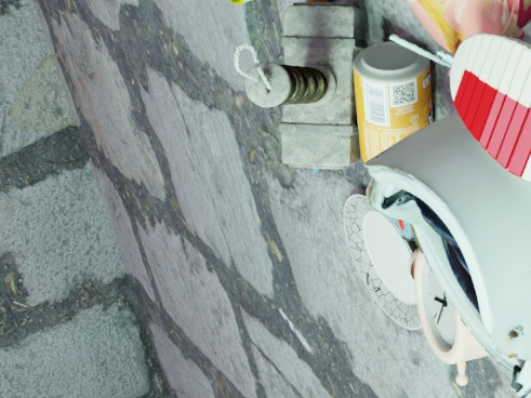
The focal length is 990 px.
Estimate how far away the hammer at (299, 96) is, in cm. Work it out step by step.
Edges: (299, 3), (299, 168)
True size across the view ≈ 16.0 cm
Size in the image = 168 - 3 = 165 px
Distance = focal length × true size / size in the image = 990 × 16.0 / 165 = 96.0 cm
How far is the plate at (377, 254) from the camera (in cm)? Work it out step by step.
Edges: (364, 195), (407, 330)
True size across the view ≈ 18.3 cm
Size in the image = √((407 - 364)² + (330 - 195)²) = 142 px
Distance = focal length × true size / size in the image = 990 × 18.3 / 142 = 127.6 cm
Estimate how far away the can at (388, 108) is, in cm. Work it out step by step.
Edges: (376, 43), (375, 156)
True size across the view ≈ 11.9 cm
Size in the image = √((376 - 375)² + (156 - 43)²) = 113 px
Distance = focal length × true size / size in the image = 990 × 11.9 / 113 = 104.3 cm
